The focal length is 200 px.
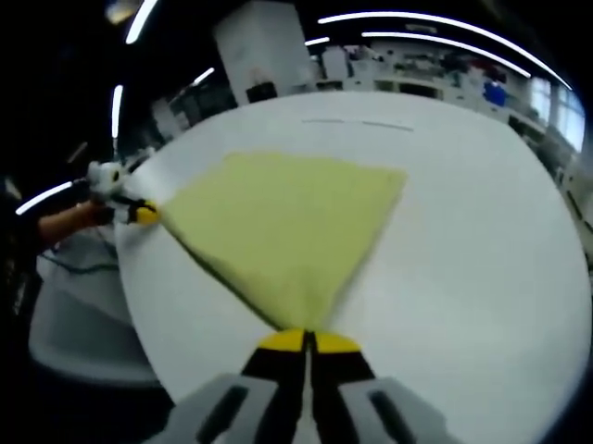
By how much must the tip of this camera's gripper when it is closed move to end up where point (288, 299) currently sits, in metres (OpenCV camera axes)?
(-0.023, -0.011, 0.008)

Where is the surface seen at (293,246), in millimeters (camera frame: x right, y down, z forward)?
(-11, 8, 181)

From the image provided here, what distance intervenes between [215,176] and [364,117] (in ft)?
1.28

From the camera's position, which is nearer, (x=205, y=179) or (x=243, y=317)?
(x=243, y=317)

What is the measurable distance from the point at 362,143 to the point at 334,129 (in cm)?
10.9

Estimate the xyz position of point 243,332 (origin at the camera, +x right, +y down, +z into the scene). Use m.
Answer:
(-0.049, 0.075, 0.137)

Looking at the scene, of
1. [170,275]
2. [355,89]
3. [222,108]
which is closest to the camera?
[170,275]

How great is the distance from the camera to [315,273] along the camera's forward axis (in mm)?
149

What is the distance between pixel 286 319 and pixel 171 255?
19.5 cm

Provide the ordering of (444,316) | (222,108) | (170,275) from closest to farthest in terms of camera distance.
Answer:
(444,316) → (170,275) → (222,108)

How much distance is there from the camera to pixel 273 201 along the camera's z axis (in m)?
0.24

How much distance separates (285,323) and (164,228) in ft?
0.93

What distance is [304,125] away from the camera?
0.45 m

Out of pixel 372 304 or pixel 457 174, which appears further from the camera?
pixel 457 174

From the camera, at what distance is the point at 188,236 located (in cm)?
23.5

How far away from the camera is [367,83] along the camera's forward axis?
161.5 cm

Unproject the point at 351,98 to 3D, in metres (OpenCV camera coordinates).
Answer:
(0.194, -0.583, 0.638)

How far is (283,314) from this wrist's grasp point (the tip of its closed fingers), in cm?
2.6

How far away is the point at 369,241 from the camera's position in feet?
0.55

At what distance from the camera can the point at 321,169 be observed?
0.26 m

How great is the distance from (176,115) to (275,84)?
11.631 ft

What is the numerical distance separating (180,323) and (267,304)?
10.0cm

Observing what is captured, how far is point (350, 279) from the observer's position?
0.15 meters

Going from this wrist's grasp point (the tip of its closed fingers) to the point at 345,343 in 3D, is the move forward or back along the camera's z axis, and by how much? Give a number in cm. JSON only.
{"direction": "back", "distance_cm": 3.5}

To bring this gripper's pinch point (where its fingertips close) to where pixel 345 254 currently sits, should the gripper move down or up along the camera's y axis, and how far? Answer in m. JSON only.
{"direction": "up", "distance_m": 0.041}

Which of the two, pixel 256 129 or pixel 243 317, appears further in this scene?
pixel 256 129

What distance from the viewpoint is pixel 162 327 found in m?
0.15
